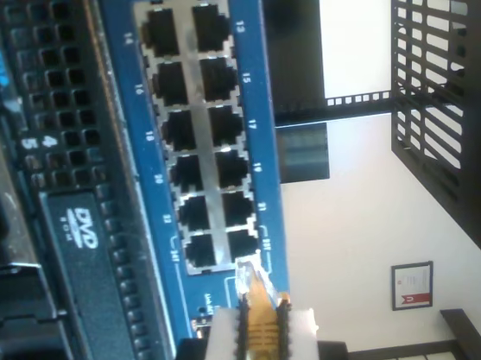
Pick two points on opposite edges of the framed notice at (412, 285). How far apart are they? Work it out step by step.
True size ≈ 31.0 cm
Opposite edges: (392, 286), (432, 285)
Size in the image = √((432 − 392)² + (286 − 285)²) = 40 px
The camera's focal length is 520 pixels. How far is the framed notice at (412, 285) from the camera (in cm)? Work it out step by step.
Distance = focal length × true size ÷ size in the image = 520 × 31.0 ÷ 40 = 403.0 cm
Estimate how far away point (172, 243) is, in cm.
17.6
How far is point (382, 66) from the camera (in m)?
3.069
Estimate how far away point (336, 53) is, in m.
3.000
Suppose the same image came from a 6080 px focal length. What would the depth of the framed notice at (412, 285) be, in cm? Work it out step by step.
Distance = focal length × true size ÷ size in the image = 6080 × 31.0 ÷ 40 = 4712.0 cm
